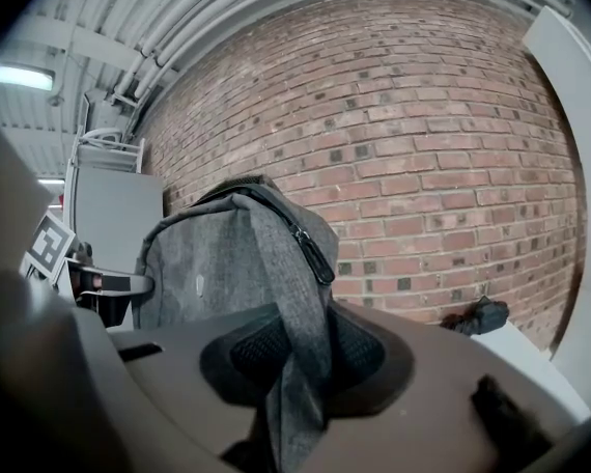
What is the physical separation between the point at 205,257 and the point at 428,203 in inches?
20.35

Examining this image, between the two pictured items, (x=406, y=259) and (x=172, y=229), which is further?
(x=406, y=259)

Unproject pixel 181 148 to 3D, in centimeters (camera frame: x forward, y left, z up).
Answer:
(77.8, 71.2, 52.2)

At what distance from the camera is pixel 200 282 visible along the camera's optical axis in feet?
0.478

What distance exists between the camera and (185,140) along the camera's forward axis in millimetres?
759

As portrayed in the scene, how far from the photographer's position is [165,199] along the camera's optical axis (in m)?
0.897

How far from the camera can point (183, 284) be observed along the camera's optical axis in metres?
0.154

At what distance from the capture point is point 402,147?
354 mm

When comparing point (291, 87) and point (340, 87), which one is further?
point (291, 87)

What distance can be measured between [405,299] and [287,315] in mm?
488

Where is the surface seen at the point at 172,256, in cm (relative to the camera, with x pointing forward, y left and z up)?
(16.3, 14.5, -2.6)

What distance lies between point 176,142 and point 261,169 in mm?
796

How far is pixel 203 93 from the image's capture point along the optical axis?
0.677m

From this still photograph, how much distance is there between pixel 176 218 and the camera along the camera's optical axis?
0.168m

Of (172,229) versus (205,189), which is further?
(205,189)

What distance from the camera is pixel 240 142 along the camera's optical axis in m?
0.582

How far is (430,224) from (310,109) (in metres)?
0.542

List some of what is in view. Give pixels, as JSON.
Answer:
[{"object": "matching grey strip", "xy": [292, 373]}]
